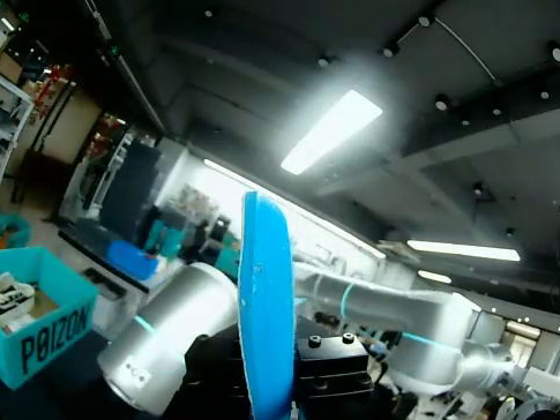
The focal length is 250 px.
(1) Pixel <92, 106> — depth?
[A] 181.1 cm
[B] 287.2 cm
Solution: [B] 287.2 cm
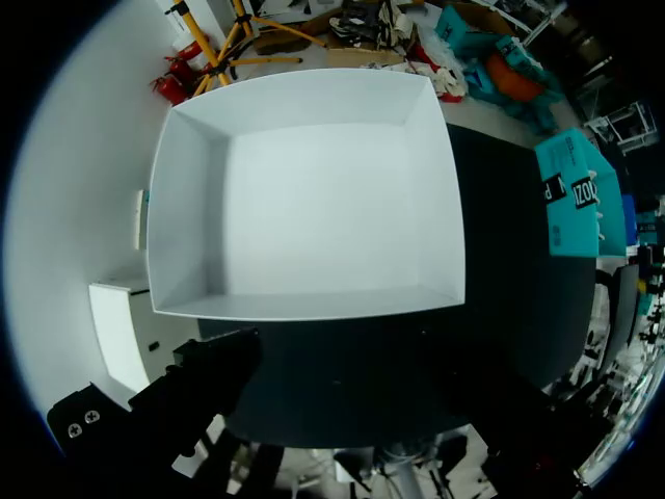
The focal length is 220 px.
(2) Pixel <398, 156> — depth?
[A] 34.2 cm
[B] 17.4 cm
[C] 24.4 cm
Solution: [A] 34.2 cm
